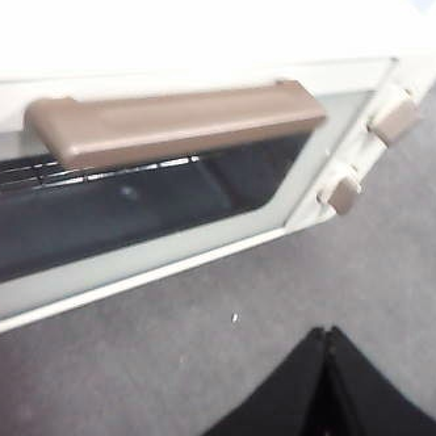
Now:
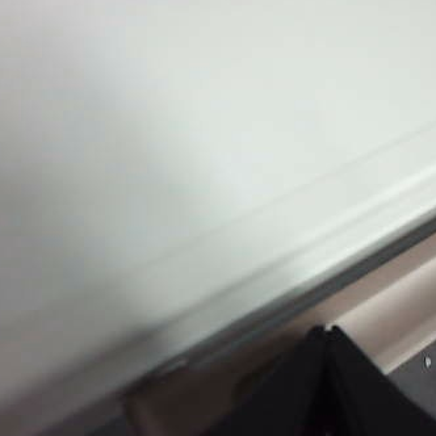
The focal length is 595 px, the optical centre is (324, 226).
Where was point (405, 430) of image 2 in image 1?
on the gripper
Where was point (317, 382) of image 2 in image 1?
on the gripper
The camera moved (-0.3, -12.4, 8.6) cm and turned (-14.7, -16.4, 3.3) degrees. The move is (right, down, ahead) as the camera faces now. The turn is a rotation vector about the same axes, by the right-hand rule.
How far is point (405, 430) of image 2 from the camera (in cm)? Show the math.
Match in image 1: it moves with the camera, so can't triangulate
Depth by eye ≈ 8.7 cm
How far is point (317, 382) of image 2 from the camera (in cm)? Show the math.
Match in image 1: it moves with the camera, so can't triangulate
Depth by eye ≈ 10.5 cm
